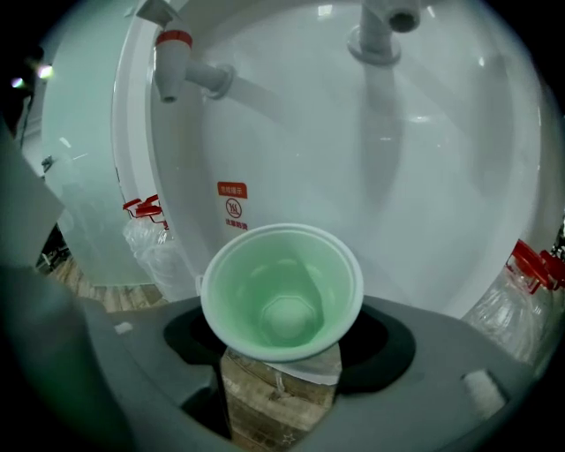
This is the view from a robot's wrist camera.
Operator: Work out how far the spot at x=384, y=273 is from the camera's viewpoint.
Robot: roughly 8.2 cm
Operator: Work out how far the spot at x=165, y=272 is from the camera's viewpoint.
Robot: roughly 26.5 cm
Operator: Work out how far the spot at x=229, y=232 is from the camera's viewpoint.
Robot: roughly 13.8 cm
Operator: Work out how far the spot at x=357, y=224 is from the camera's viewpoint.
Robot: roughly 7.9 cm
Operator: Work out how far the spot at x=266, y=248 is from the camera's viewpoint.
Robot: roughly 9.5 cm
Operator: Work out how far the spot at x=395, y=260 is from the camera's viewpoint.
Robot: roughly 7.4 cm
